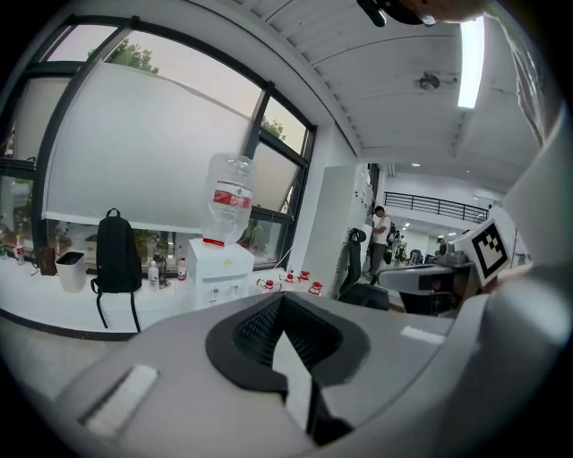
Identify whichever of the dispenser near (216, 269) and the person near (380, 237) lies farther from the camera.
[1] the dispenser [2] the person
2
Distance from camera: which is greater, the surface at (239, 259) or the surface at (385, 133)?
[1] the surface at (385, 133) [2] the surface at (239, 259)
1
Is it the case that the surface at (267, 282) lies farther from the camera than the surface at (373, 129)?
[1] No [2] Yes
1
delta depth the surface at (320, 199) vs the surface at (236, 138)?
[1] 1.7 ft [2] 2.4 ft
1
